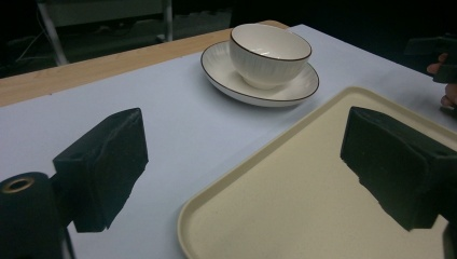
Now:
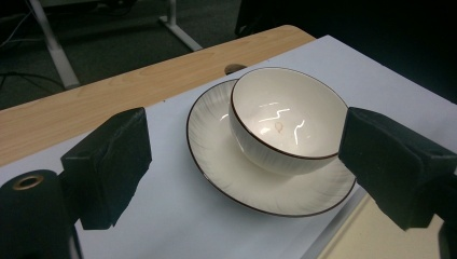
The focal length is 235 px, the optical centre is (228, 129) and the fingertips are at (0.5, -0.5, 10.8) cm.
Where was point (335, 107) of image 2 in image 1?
[303, 47]
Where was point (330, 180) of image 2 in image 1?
[302, 86]
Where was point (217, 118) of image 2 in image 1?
[220, 64]
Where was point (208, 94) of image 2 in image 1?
[213, 48]
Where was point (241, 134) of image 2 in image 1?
[243, 56]
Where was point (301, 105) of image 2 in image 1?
[280, 49]
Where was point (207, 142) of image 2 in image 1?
[215, 75]
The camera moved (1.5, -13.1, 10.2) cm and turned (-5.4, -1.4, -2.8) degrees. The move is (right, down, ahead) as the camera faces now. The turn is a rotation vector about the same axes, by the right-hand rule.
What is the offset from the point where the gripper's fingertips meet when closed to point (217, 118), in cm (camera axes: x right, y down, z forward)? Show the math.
In image 1: (220, 64)
Lens distortion: small
Without the rotation = (220, 64) rotated by (5.4, 1.4, 2.8) degrees = (229, 39)
Parallax in y = 39 - 118 = -79 px
Pixels from centre = 39 - 129 = -90 px
Depth = (focal length * move down - pixels from centre * move ahead) / parallax = (235 * (-13.1) - (-90) * 10.2) / (-79) = (-3078.5 - (-918)) / (-79) = -2160.5 / (-79) = 27.3 cm
Right of the camera = (x - centre x) * depth / focal length = (217 - 228) * 27.3 / 235 = -1.3 cm
Down from the camera = (y - centre y) * depth / focal length = (118 - 129) * 27.3 / 235 = -1.3 cm
Offset = (right, down, depth) - fingertips = (-1.3, -1.3, 27.3) - (0.5, -0.5, 10.8) = (-1.8, -0.8, 16.5) cm
Would closing now pinch that exact spot? no
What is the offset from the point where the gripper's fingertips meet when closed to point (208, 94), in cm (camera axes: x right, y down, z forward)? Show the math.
In image 1: (213, 48)
Lens distortion: small
Without the rotation = (213, 48) rotated by (5.4, 1.4, 2.8) degrees = (223, 22)
Parallax in y = 22 - 94 = -72 px
Pixels from centre = 22 - 129 = -107 px
Depth = (focal length * move down - pixels from centre * move ahead) / parallax = (235 * (-13.1) - (-107) * 10.2) / (-72) = (-3078.5 - (-1091.4)) / (-72) = -1987.1 / (-72) = 27.6 cm
Right of the camera = (x - centre x) * depth / focal length = (208 - 228) * 27.6 / 235 = -2.3 cm
Down from the camera = (y - centre y) * depth / focal length = (94 - 129) * 27.6 / 235 = -4.1 cm
Offset = (right, down, depth) - fingertips = (-2.3, -4.1, 27.6) - (0.5, -0.5, 10.8) = (-2.8, -3.6, 16.8) cm
Would closing now pinch that exact spot? no
